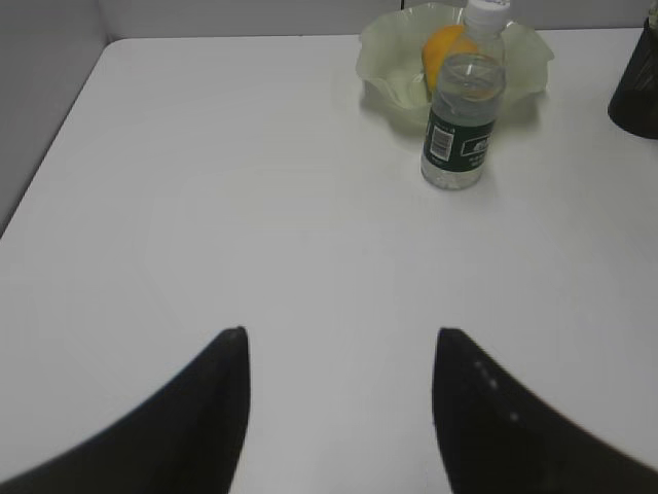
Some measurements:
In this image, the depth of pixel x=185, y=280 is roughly 41.7 cm.
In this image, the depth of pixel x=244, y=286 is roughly 41.2 cm.
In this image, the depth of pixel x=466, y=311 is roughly 39.3 cm.
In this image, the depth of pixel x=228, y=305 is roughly 40.1 cm.
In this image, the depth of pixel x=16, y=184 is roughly 48.3 cm.
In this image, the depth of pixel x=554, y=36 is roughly 67.6 cm.
